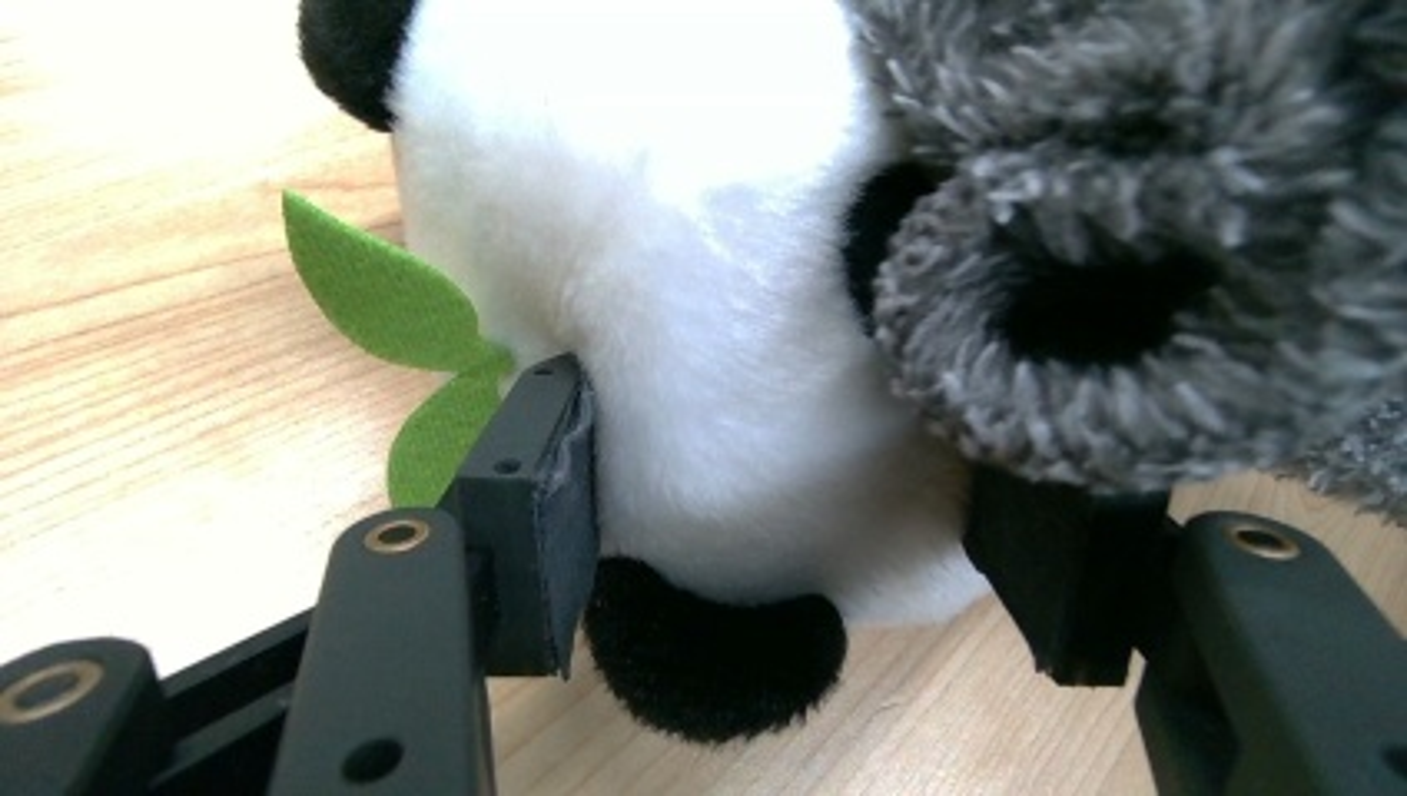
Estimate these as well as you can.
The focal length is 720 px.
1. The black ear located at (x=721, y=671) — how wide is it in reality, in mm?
16
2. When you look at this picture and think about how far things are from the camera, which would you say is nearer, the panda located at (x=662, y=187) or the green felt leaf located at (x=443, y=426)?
panda
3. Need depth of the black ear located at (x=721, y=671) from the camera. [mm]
82
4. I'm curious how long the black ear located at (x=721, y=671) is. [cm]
3.0
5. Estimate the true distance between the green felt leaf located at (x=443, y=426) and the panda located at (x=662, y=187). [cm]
6.8
